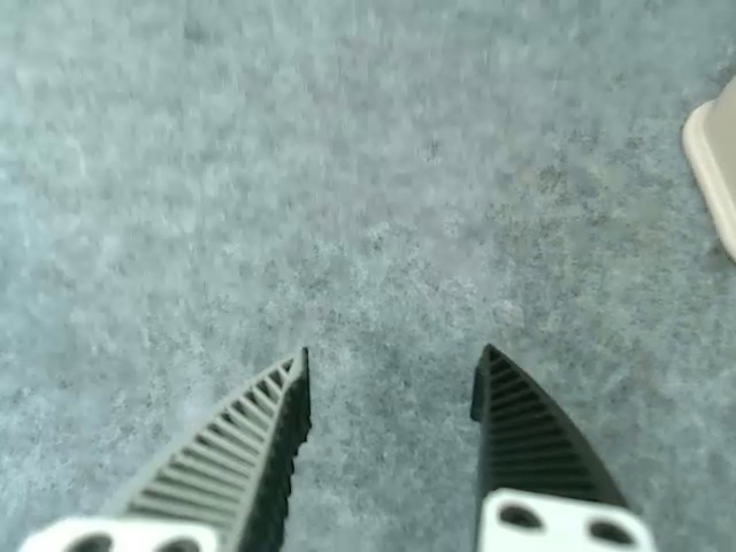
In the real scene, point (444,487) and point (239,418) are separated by 8.2 centimetres, point to point.
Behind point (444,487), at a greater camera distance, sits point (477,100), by 4.1 centimetres.
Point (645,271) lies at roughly 17.3 centimetres from the camera.
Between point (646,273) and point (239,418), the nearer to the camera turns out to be point (239,418).
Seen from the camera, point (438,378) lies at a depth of 16.6 centimetres.
